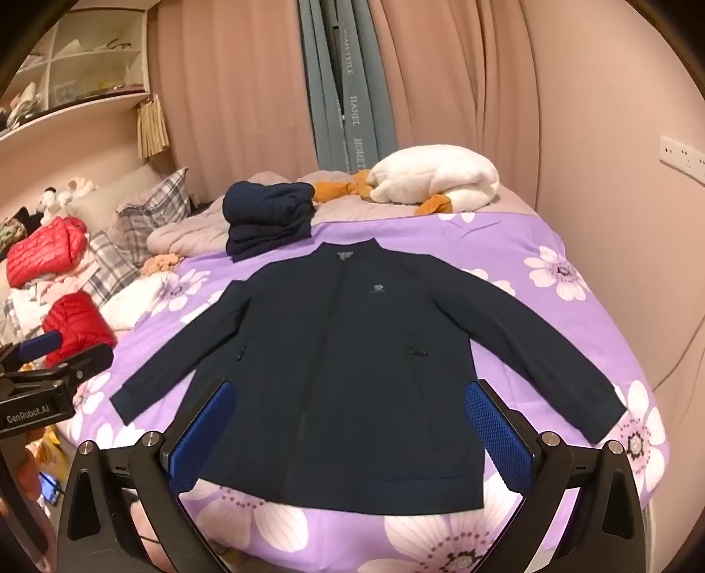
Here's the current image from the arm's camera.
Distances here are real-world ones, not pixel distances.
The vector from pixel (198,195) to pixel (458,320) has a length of 180 centimetres.
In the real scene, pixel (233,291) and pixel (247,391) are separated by 32 centimetres, point to point.
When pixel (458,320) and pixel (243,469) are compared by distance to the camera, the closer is pixel (243,469).
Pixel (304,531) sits 24 centimetres from the camera.
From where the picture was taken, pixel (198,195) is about 154 centimetres away.
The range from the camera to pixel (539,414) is 31 centimetres.
